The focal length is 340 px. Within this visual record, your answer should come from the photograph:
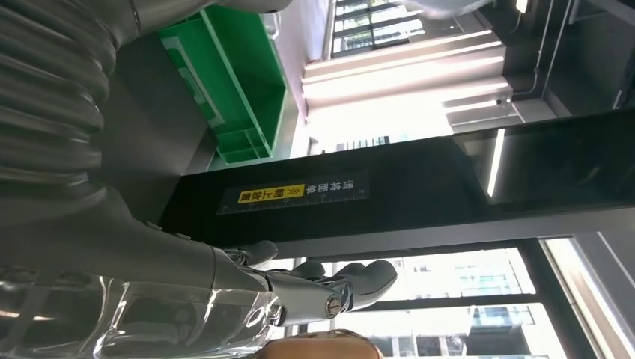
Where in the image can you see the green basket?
[232,90]

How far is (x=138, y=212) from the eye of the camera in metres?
0.416

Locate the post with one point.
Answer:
[314,198]

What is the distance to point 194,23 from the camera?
0.481 m
